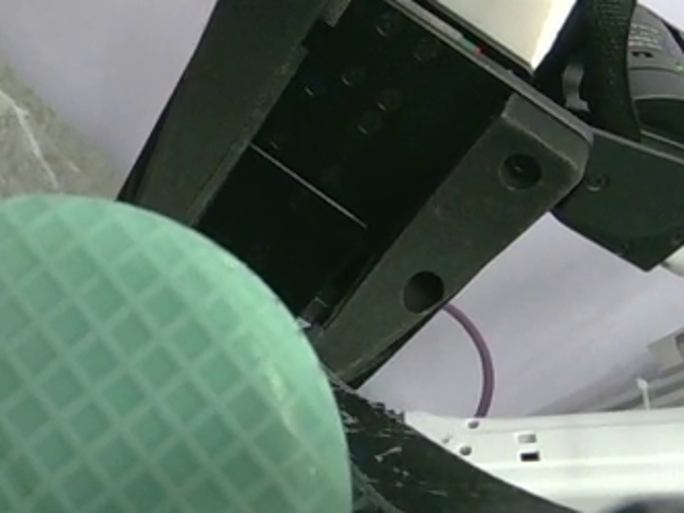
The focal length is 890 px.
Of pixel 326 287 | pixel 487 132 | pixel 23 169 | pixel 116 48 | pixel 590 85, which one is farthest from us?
pixel 116 48

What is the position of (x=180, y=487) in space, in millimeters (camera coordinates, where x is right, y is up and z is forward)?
(-12, -17, 67)

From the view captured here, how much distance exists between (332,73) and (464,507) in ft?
0.449

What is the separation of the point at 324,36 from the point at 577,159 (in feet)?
0.187

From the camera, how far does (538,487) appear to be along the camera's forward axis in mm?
445

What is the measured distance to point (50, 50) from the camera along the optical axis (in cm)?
66.2

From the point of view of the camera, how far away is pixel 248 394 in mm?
70

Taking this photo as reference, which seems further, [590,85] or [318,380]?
[590,85]

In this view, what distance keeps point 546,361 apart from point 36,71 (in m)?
0.490

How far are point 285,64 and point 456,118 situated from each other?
3.8cm

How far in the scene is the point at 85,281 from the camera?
7.2 cm

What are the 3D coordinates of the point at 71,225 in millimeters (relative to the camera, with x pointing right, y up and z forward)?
(-23, 3, 75)

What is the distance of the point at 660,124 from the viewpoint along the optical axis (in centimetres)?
28.5

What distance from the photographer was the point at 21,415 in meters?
0.066

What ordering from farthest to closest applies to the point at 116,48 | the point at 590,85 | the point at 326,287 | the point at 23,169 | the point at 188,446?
the point at 116,48 > the point at 23,169 > the point at 590,85 > the point at 326,287 > the point at 188,446

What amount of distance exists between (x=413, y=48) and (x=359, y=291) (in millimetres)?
53

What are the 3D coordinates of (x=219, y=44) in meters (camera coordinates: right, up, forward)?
(-0.027, 0.046, 0.191)

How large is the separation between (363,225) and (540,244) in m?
0.550

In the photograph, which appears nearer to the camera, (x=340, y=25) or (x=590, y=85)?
(x=340, y=25)

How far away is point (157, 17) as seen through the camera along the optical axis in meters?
0.646

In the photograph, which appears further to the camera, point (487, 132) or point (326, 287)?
point (326, 287)

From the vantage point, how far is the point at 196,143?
7.65 inches

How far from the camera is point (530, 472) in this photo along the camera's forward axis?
45.1cm
